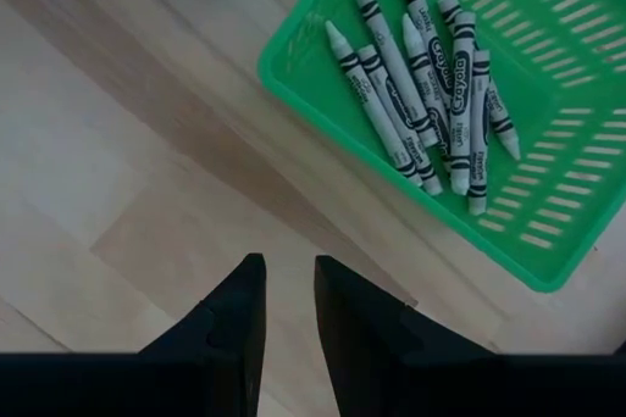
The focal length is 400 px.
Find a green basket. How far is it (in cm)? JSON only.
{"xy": [560, 26], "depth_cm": 17.6}
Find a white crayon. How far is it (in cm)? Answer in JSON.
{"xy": [383, 85], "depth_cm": 19.2}
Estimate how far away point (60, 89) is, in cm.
18.8
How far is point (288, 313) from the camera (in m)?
0.213
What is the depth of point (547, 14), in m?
0.175
